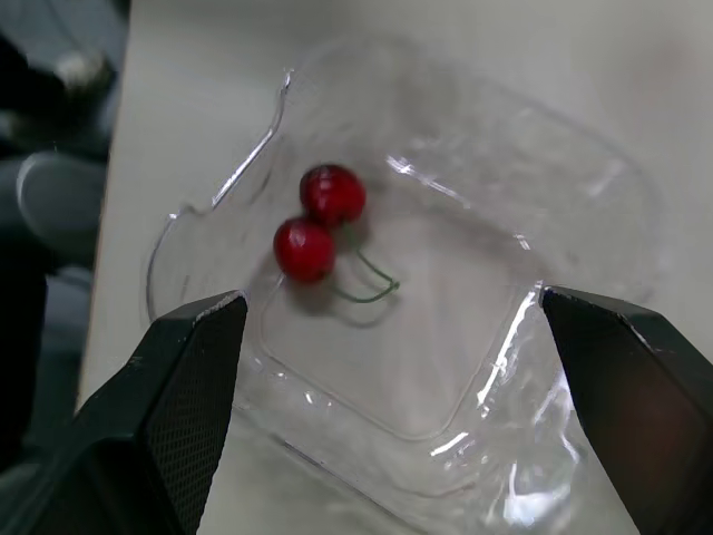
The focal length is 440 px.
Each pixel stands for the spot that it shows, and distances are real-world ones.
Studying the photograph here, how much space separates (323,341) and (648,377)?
154mm

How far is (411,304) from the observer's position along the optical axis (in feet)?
0.700

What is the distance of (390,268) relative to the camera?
0.218 meters

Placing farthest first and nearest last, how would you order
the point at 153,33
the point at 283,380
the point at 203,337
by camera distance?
the point at 153,33 > the point at 283,380 > the point at 203,337

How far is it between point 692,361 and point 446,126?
201mm

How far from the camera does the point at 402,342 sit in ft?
0.682

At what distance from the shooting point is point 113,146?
9.06 inches

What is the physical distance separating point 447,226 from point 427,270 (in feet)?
0.085

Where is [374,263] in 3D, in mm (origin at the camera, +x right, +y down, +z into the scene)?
(9, -3, 219)

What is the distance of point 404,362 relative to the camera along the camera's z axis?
20.5cm

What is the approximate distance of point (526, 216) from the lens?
22.5 cm

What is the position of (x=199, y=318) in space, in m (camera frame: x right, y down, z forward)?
(-0.027, 0.008, 0.075)

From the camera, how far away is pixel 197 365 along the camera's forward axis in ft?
0.230

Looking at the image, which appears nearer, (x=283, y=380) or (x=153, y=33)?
(x=283, y=380)

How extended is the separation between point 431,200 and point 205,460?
0.601 ft

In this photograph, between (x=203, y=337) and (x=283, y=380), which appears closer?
(x=203, y=337)

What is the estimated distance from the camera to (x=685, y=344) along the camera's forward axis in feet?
0.218

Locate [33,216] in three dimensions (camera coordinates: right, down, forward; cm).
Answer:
(-24.7, -4.0, 33.5)

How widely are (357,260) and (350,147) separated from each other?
63 mm

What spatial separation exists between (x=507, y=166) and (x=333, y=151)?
0.308 ft

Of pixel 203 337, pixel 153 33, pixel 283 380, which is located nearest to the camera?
pixel 203 337

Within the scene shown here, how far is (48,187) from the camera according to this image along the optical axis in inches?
13.54
